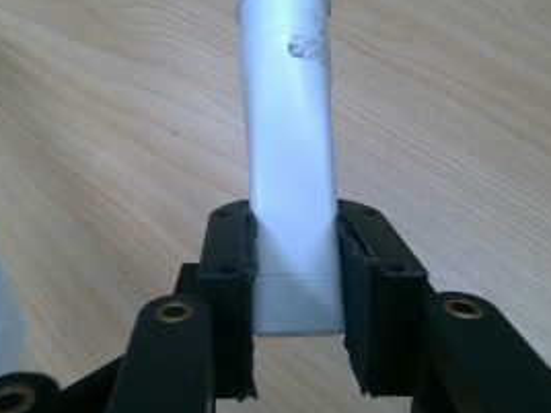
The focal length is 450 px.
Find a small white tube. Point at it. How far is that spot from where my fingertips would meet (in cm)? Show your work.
Where the fingertips would meet: at (291, 231), depth ≈ 11.2 cm
Small white tube: at (295, 103), depth ≈ 10.3 cm
Ahead = object depth - fingertip depth = 10.3 - 11.2 = -0.9 cm
Right of the fingertips ≈ 0.0 cm
Down from the fingertips ≈ -3.0 cm
Total distance = √(ahead² + right² + down²) = √((-0.9)² + 0.0² + (-3.0)²) = 3.1 cm
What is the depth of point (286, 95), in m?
0.10
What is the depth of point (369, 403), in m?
0.16
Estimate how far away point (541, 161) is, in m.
0.20
